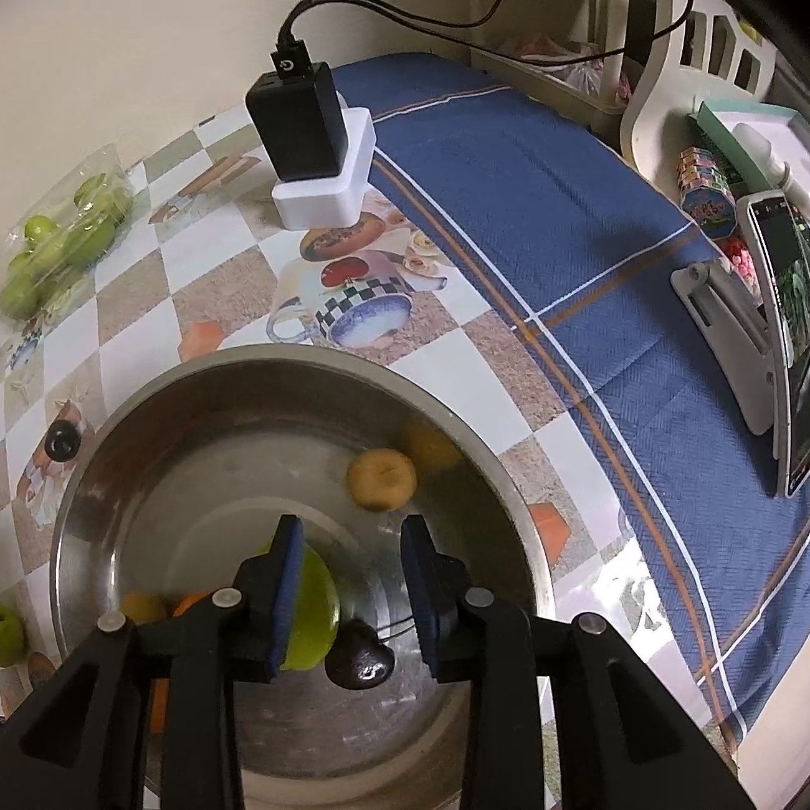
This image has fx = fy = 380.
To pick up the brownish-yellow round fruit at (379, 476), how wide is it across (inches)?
approximately 1.1 in

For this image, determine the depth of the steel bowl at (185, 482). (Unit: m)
approximately 0.179 m

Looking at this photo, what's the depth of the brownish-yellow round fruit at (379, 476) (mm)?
approximately 150 mm

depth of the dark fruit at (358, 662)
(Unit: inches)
approximately 4.9 in

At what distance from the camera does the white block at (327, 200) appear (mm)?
approximately 190 mm

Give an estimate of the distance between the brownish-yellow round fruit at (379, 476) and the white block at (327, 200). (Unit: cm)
approximately 15.6 cm

